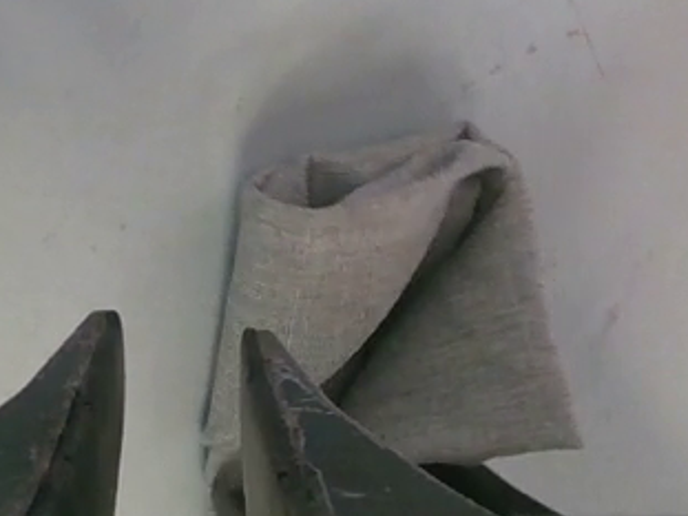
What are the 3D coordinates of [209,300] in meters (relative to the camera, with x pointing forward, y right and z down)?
(0.232, -0.034, 0.010)

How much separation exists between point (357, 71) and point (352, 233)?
0.045 metres

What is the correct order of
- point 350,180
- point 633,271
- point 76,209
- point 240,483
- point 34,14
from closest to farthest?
point 34,14 → point 76,209 → point 350,180 → point 240,483 → point 633,271

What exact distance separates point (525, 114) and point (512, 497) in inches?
4.43

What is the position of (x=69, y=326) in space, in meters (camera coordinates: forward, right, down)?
(0.205, -0.061, 0.015)

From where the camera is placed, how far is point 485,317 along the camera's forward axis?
0.797 feet

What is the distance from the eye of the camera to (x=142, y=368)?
8.92 inches

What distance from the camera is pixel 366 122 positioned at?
247 millimetres

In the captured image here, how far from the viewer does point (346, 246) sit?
218mm

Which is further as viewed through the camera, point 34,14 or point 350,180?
point 350,180

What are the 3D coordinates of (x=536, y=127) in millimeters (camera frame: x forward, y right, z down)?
(301, 57, -40)

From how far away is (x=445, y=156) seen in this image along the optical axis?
0.786ft

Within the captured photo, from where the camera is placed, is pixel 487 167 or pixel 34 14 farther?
pixel 487 167

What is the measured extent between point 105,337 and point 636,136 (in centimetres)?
25.9

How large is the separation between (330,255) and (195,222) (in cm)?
3.2

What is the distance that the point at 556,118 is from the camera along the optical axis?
0.307 metres

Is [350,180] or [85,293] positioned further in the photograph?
[350,180]

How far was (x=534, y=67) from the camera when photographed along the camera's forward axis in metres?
0.287

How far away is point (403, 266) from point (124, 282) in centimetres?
6.7

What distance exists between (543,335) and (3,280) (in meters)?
0.128

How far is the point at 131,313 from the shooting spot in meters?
0.216

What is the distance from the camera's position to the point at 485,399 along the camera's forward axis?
0.238 m

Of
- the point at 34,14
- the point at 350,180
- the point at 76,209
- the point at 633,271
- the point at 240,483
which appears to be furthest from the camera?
the point at 633,271
